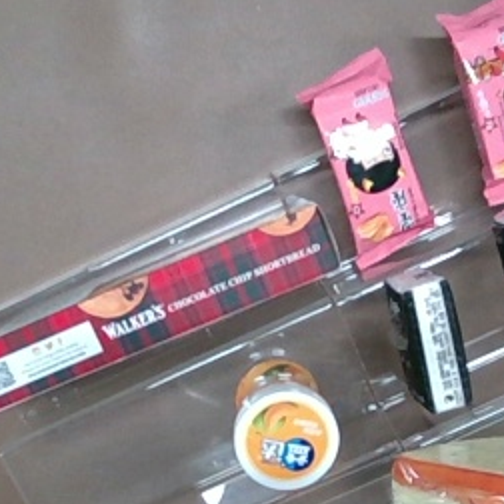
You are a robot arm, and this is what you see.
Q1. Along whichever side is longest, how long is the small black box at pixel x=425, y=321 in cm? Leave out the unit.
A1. 7.9

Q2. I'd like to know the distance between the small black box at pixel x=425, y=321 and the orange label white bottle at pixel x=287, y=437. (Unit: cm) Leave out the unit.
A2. 9.8

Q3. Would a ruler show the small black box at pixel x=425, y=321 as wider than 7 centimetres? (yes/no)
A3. no

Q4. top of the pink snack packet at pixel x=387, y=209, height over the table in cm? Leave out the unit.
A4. 6.7

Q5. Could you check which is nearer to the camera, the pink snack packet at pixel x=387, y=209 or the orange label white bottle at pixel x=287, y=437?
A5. orange label white bottle

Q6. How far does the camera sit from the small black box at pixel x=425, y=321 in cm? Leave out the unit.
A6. 41.4

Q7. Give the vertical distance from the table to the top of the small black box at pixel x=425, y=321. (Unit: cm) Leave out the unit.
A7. 14.4

